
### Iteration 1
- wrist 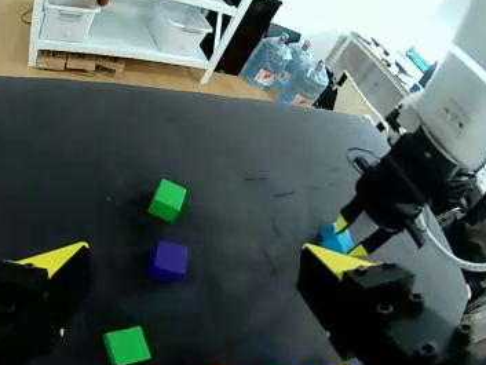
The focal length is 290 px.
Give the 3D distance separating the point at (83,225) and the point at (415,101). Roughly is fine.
It comes to 360 millimetres.
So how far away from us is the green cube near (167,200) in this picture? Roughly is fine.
295 millimetres or so.
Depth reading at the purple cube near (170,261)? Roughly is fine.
I'd estimate 257 millimetres.

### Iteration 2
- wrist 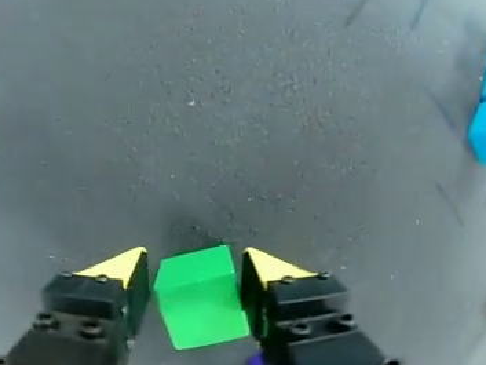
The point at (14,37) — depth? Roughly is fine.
Maybe 96 millimetres.

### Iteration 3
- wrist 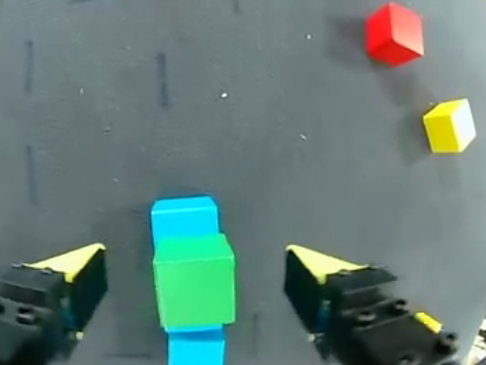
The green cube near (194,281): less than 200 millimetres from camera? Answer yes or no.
yes
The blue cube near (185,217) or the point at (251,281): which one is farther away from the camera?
That's the point at (251,281).
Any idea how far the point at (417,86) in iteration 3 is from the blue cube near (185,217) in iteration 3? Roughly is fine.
The distance is about 194 millimetres.
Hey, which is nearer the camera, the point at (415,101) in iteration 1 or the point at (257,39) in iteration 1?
The point at (415,101) in iteration 1 is nearer the lens.

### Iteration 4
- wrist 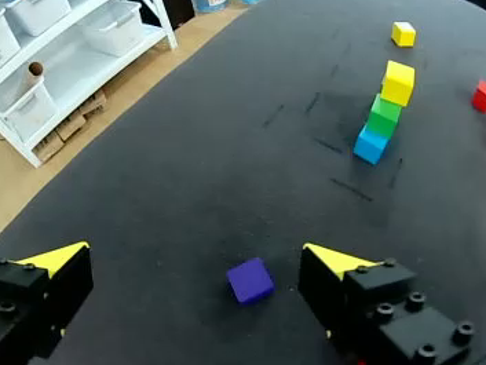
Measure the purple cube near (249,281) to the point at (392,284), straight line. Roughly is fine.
Looks like 167 millimetres.
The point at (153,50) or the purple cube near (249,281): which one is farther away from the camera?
The point at (153,50), I'd say.
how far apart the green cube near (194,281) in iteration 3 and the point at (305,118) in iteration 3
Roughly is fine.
I'd say 113 millimetres.

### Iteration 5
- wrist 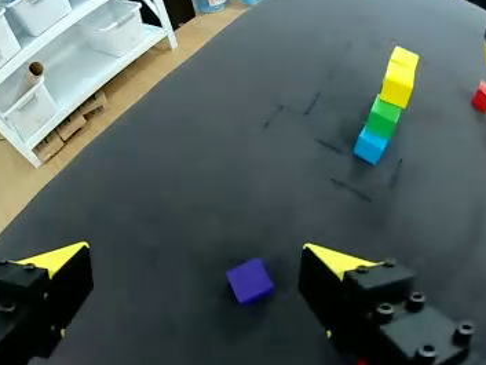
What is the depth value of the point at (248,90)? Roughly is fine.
Looks like 378 millimetres.

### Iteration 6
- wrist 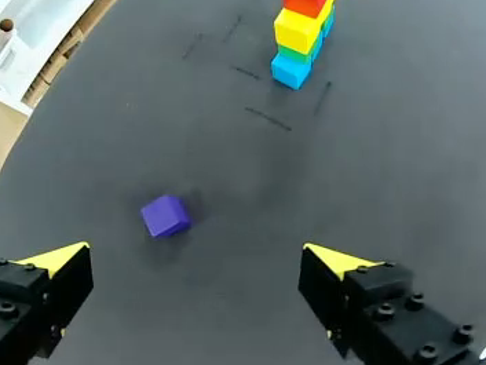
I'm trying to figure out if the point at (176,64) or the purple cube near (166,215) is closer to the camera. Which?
That's the purple cube near (166,215).
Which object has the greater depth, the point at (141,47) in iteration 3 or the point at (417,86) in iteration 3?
The point at (417,86) in iteration 3.
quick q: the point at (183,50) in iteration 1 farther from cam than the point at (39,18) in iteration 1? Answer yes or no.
yes
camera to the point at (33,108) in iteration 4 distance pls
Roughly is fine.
I'd say 1130 millimetres.
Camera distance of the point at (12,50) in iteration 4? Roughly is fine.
Close to 886 millimetres.
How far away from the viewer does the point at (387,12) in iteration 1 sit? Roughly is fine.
2588 millimetres or so.
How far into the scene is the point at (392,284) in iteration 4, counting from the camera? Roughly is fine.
The camera is 73 millimetres from the point at (392,284) in iteration 4.
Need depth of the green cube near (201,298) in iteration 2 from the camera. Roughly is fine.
It's 98 millimetres away.
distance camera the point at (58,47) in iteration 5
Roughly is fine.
Approximately 1439 millimetres.
